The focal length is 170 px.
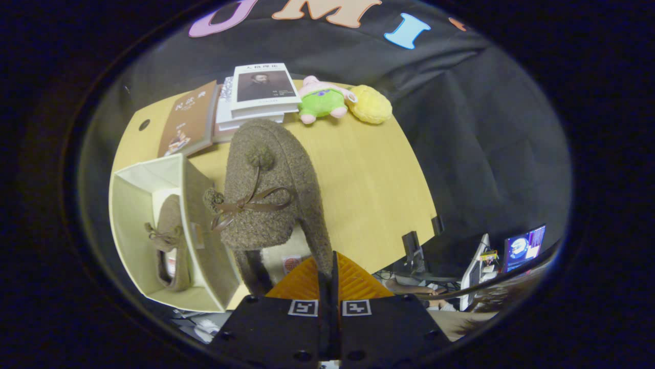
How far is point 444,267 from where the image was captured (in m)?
1.123

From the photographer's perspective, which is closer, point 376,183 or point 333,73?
point 376,183

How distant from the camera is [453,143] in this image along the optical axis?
0.788 meters

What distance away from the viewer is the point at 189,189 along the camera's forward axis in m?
0.171

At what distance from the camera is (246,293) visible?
0.868ft

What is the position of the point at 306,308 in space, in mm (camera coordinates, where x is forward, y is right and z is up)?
(62, -12, -65)

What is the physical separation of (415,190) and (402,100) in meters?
0.746

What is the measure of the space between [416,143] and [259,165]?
1160 millimetres

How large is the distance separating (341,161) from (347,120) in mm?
198

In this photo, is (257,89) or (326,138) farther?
(326,138)

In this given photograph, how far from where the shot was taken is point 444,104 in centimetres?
71.6

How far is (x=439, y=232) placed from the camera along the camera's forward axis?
0.507m

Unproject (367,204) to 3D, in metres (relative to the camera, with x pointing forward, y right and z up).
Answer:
(0.447, 0.098, -0.042)

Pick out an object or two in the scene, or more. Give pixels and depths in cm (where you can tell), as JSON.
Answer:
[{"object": "yellow plush", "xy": [371, 105], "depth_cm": 47.1}, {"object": "brown fuzzy shoe", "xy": [271, 189]}, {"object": "open beige storage box", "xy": [199, 225], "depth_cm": 18.6}, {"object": "pink-and-green plush toy", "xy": [322, 100], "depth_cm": 38.7}, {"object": "lit screen", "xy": [524, 248]}, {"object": "wooden table", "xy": [368, 184], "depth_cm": 47.0}]

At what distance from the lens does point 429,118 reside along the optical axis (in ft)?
2.782

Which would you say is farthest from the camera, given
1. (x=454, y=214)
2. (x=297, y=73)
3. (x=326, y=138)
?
(x=454, y=214)

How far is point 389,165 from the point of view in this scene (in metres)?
0.527

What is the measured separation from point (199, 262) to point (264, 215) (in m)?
0.150
